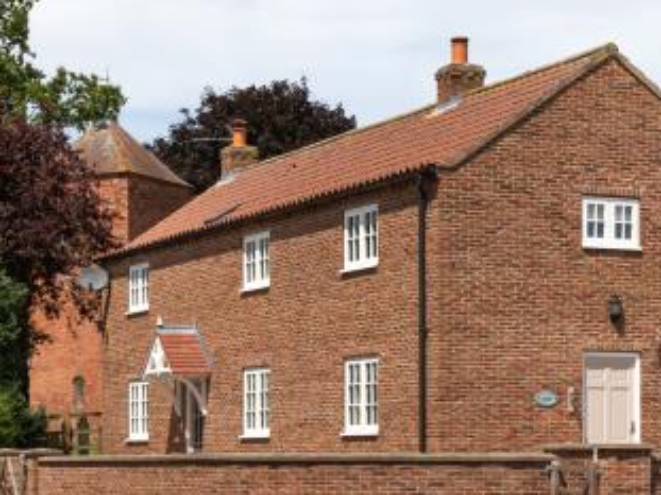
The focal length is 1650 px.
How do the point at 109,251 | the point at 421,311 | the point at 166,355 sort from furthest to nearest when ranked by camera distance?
the point at 109,251
the point at 166,355
the point at 421,311

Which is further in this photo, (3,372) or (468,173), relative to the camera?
(3,372)

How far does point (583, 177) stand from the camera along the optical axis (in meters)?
29.5

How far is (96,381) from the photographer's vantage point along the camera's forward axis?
2169 inches

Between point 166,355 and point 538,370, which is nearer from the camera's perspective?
point 538,370

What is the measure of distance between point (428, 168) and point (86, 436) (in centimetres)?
2130

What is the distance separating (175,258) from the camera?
3903 cm

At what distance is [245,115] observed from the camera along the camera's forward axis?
63.7 metres

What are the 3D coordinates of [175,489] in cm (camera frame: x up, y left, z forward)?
(-383, 245, 2620)

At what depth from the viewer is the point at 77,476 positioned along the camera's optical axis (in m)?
29.6

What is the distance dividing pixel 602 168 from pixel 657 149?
1255 mm

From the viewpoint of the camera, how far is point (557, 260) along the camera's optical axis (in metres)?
29.0

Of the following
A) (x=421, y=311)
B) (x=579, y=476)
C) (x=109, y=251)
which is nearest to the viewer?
(x=579, y=476)

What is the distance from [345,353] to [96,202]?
17.6 meters

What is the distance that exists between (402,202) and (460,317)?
2.48 m

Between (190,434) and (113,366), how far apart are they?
5.29m

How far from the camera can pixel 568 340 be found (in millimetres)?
28847

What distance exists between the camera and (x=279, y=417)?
32.9 meters

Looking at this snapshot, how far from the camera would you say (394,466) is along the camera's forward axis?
23.1 m

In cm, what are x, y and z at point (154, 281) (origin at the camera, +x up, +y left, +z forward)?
(-82, 426, 4012)

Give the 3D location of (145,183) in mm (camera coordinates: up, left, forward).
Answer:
(2221, 6433, 57794)

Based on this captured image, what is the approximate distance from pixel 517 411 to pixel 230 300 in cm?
934

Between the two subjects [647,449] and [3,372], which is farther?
[3,372]
